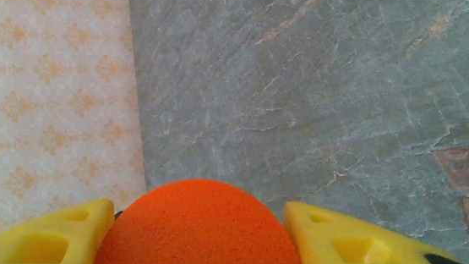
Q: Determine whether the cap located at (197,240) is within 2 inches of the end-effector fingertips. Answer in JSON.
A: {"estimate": true}
